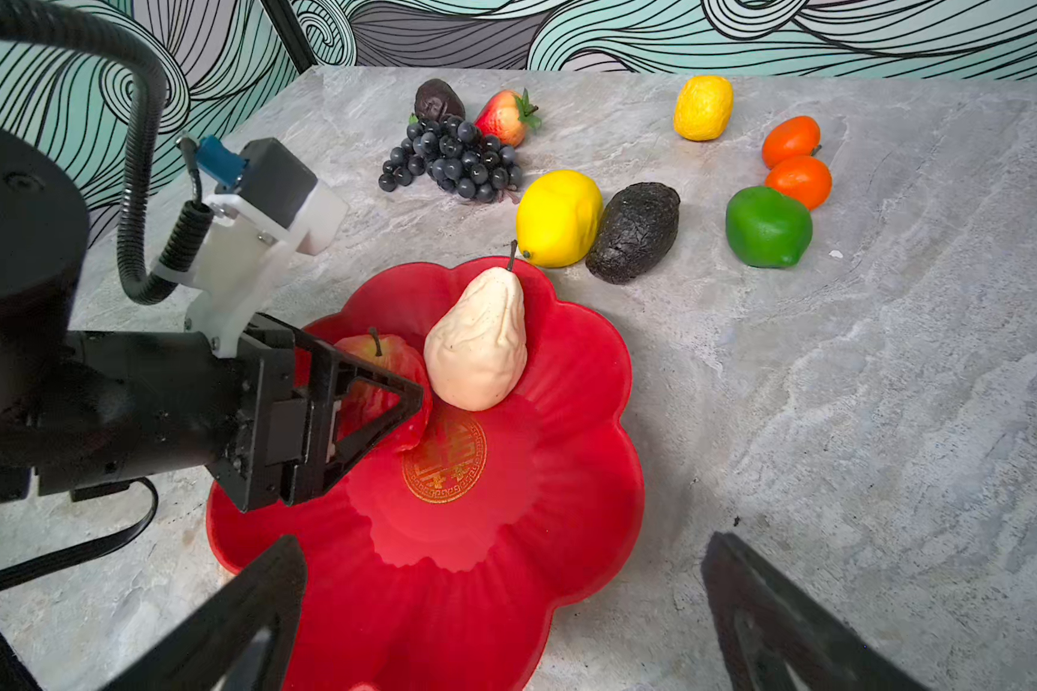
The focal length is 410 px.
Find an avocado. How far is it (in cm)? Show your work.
Location: (640, 217)
Endpoints: (602, 219), (670, 247)
Size in pixels = sqrt((670 - 602)**2 + (247 - 219)**2) = 74 px
Physical size ~ 5.4 cm
Distance = focal length * physical size / size in pixels = 410 * 5.4 / 74 = 29.9 cm
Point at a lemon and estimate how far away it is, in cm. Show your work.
Location: (705, 104)
Endpoints: (677, 101), (730, 114)
Size in pixels = sqrt((730 - 677)**2 + (114 - 101)**2) = 55 px
Physical size ~ 4.9 cm
Distance = focal length * physical size / size in pixels = 410 * 4.9 / 55 = 36.5 cm
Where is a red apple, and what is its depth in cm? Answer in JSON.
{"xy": [388, 352], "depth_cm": 25.8}
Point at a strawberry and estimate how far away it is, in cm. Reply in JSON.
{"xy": [505, 119], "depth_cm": 42.7}
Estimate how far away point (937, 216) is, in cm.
30.8
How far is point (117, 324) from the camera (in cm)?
42.2
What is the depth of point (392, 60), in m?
0.68
